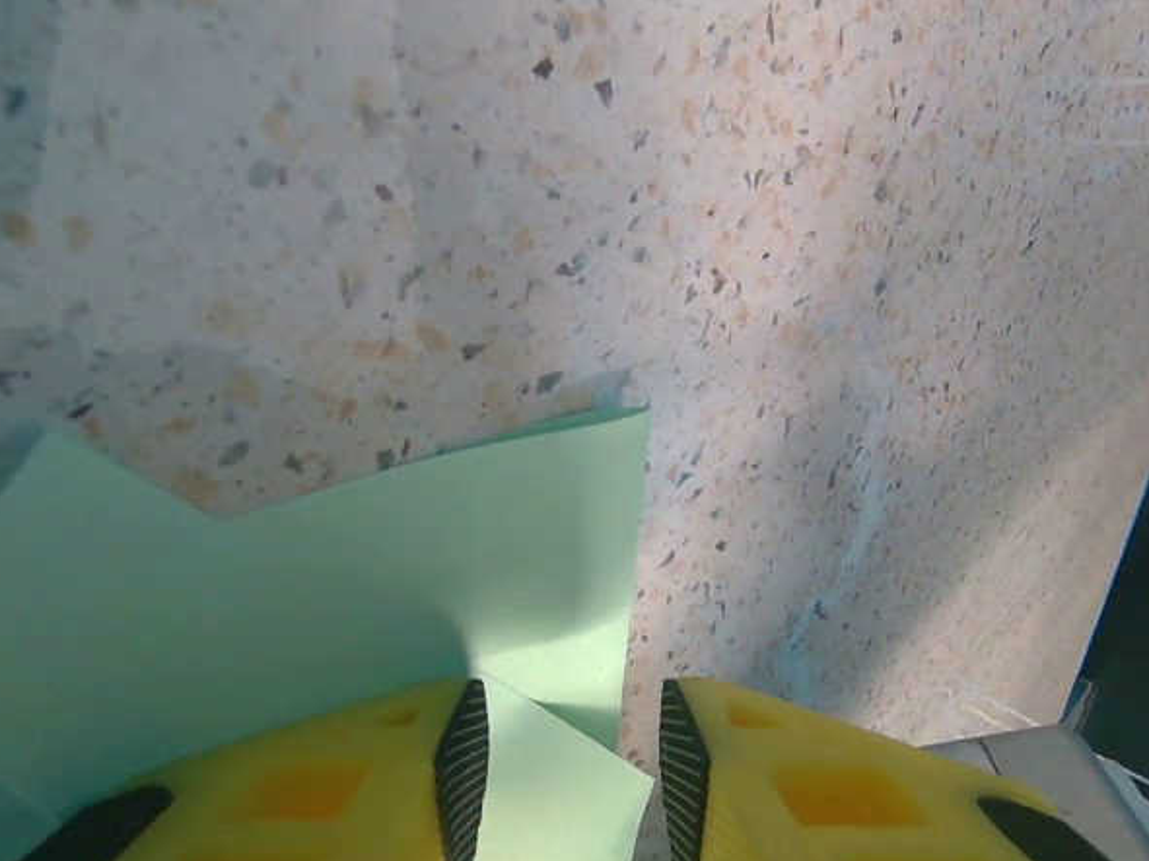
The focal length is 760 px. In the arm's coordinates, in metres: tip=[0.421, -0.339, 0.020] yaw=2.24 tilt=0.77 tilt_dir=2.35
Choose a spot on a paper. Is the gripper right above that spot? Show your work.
Paper: pixel (117, 622)
Spot straight below the gripper: (529, 679)
Offset right in the picture ~ -0.043 m
Offset up in the picture ~ 0.030 m
Picture right, in the arm's axes = (cos(yaw), sin(yaw)) = (cos(2.24), sin(2.24)) = (-0.620, 0.784)
Picture up, in the arm's axes = (-sin(yaw), cos(yaw)) = (-0.784, -0.620)
Move = offset right * picture right + offset up * picture up = -0.043 * (-0.620, 0.784) + 0.030 * (-0.784, -0.620) = (0.003, -0.052) m
New position = tip + move = (0.421, -0.339) + (0.003, -0.052) = (0.424, -0.391) m
Distance to move = sqrt(0.003**2 + (-0.052)**2) = 0.052 m
Lined up (within 0.02 m)? 0.052 >= 0.02, so no
